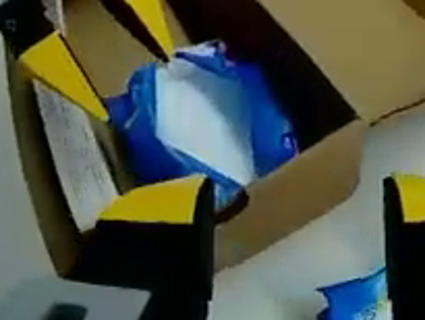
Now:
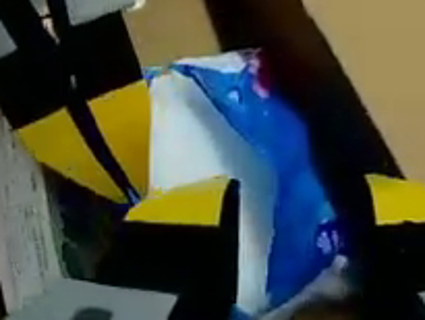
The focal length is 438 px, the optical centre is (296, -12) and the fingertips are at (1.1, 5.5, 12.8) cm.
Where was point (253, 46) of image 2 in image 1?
[218, 37]
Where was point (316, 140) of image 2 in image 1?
[273, 83]
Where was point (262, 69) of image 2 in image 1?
[228, 49]
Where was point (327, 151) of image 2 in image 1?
[282, 88]
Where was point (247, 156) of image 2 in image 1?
[227, 99]
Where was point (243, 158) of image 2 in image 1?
[225, 102]
